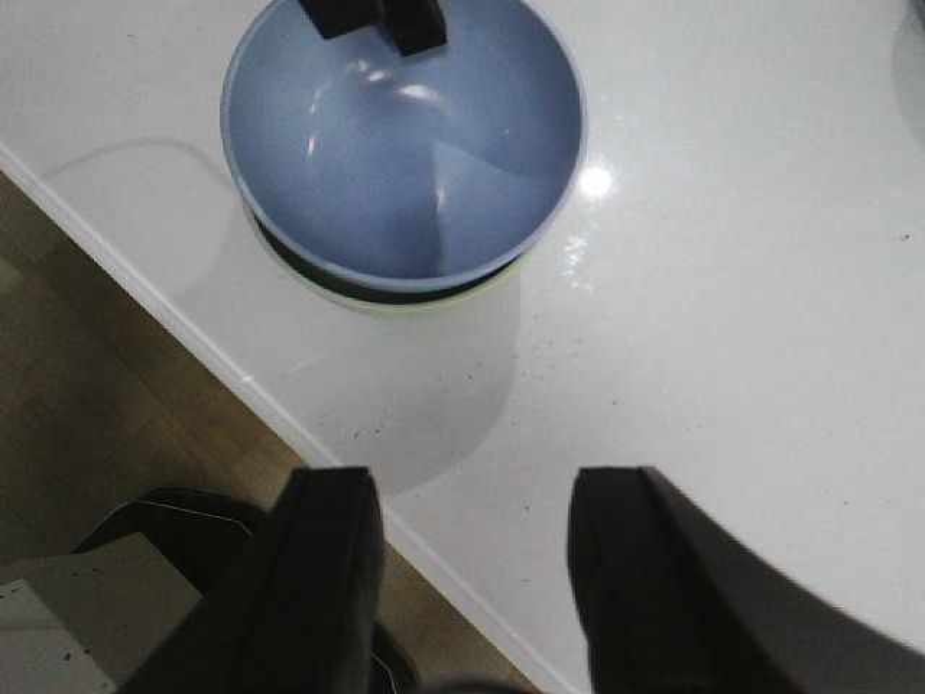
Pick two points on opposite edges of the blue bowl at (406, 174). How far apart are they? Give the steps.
True span ≈ 13.7 cm
Edges: (224, 146), (578, 146)
Apparent span = 578 - 224 = 354 px
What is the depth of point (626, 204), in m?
0.358
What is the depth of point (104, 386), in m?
1.038
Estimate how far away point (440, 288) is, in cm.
26.3
